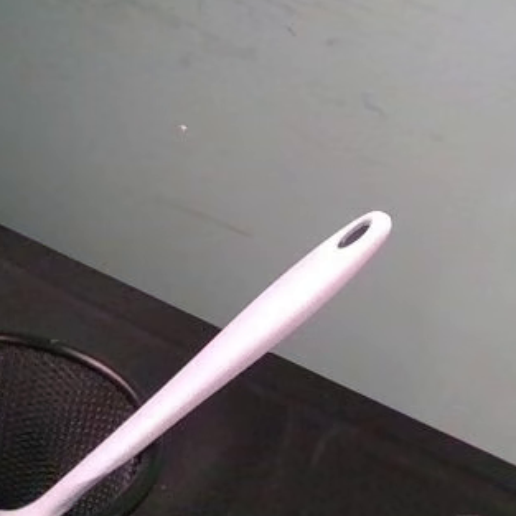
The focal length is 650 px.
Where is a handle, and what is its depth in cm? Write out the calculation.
Pixel: (292, 299)
Edge pixels: (41, 514), (388, 217)
Size in the image = √((388 - 41)² + (514 - 217)²) = 457 px
Actual size ≈ 13.2 cm
Depth = focal length × actual size / size in the image = 650 × 13.2 / 457 = 18.8 cm
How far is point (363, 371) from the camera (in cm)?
78.5
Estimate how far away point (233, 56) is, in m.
0.69
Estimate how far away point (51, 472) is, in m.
0.23
